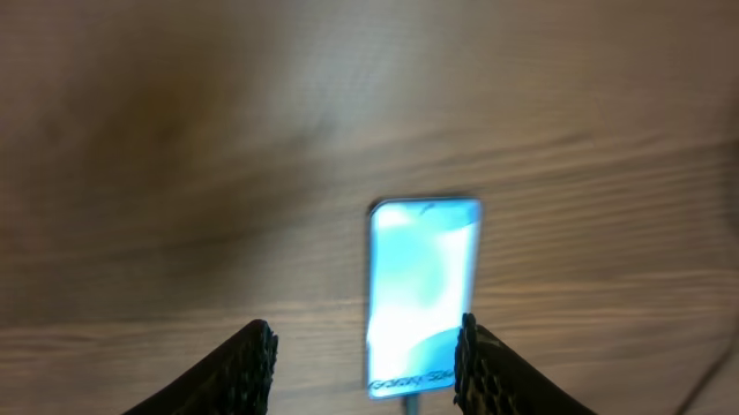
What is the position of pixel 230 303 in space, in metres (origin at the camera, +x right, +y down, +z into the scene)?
(-0.092, 0.063, 0.245)

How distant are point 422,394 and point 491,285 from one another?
0.108 metres

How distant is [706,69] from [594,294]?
19.2 cm

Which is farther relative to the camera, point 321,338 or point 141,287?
point 321,338

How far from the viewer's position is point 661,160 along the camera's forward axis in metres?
0.294

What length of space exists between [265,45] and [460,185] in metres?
0.150

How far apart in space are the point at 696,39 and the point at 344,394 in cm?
37.0

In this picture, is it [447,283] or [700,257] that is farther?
[700,257]

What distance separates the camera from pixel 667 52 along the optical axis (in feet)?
0.876

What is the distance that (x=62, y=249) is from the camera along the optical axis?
8.34 inches

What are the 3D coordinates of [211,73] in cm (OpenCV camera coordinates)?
(-8.7, -7.4, 20.4)

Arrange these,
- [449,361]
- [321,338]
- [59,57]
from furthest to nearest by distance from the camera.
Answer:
[449,361]
[321,338]
[59,57]

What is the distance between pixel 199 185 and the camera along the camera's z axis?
21.9 cm

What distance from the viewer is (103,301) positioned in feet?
0.741

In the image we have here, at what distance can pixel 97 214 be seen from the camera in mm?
211

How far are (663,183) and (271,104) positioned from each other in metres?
0.309

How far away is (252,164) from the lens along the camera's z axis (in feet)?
0.731

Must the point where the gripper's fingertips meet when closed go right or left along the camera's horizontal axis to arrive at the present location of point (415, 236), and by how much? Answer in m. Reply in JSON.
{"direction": "right", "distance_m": 0.031}

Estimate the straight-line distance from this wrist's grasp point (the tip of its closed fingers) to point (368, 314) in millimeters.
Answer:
177

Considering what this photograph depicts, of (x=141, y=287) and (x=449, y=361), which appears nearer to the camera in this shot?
(x=141, y=287)

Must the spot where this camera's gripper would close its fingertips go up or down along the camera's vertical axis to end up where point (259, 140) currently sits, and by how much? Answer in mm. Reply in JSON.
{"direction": "up", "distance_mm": 74}

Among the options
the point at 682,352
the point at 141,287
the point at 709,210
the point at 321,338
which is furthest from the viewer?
the point at 682,352

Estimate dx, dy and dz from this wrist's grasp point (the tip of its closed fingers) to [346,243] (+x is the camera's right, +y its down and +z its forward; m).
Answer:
(-0.015, -0.010, 0.156)

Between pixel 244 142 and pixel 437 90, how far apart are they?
0.122 meters

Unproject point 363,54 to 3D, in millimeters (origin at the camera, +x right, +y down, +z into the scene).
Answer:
(-4, -90, 219)

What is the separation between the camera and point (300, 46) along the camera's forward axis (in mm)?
210

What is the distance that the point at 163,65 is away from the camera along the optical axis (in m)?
0.197
